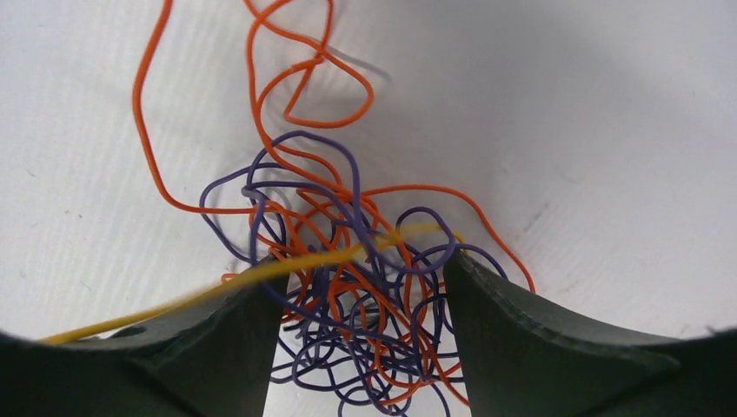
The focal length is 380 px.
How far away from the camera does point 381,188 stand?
0.146 meters

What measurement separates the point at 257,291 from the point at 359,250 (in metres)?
0.050

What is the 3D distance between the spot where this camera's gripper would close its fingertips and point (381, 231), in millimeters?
12

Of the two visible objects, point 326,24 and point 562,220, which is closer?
point 326,24

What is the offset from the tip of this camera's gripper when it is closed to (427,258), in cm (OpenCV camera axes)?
(2.5, 0.1, 0.5)

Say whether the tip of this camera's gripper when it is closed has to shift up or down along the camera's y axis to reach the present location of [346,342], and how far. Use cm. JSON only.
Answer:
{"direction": "down", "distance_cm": 4.0}

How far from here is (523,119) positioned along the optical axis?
133 mm

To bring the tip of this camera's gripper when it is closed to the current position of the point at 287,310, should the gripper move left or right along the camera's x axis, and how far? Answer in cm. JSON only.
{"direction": "left", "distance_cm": 3.3}

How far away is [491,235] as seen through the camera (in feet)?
0.496

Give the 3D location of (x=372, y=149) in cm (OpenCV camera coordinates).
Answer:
(0.1, -2.3, 14.2)

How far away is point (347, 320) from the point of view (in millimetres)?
166

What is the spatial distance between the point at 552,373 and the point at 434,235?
9.1 centimetres

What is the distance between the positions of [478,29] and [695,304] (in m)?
0.146

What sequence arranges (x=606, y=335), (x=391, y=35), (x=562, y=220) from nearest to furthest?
(x=606, y=335)
(x=391, y=35)
(x=562, y=220)

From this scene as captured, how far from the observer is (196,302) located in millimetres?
93

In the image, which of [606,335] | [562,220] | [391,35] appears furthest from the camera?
[562,220]

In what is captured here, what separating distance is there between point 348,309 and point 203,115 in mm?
100

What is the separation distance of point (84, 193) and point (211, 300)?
108 millimetres

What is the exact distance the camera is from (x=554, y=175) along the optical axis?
14.0 centimetres

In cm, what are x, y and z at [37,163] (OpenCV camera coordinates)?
(-13.8, -2.0, 15.5)

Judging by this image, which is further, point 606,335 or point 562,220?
point 562,220

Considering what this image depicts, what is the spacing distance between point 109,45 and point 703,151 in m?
0.217

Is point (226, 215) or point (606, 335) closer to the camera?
point (606, 335)

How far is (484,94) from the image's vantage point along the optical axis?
0.131m

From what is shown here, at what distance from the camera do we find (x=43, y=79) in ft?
0.462

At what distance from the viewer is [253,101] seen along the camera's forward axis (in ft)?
0.453

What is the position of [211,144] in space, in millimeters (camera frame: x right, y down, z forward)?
(-61, -26, 146)
